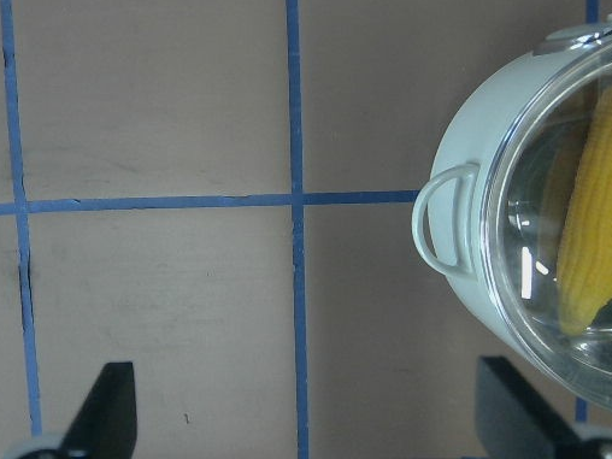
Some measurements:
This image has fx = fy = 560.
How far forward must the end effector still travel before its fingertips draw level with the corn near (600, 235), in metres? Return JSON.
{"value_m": 0.215}
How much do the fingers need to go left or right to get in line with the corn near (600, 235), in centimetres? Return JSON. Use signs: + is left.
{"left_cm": -22.0}
